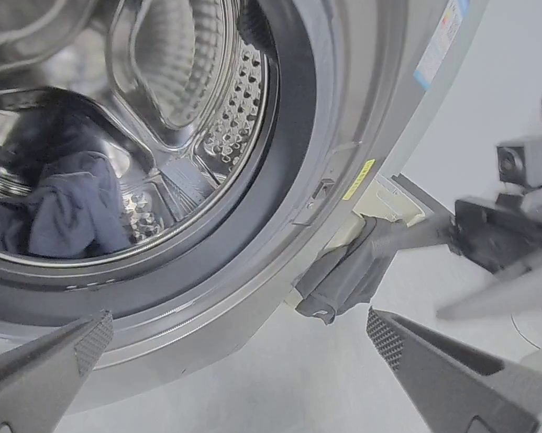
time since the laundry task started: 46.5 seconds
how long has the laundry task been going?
46.5 seconds
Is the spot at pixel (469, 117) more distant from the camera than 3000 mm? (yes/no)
no
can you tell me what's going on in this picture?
a gripper is in front of an open washing machine with some dark clothes inside, while another robot arm and a dark piece of fabric are off to the right.
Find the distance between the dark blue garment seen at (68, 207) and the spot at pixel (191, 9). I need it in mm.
337 mm
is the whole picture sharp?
no, the robot arm on the right is blurred while most of the rest is fairly clear.
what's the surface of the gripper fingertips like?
textured with a raised grid pattern
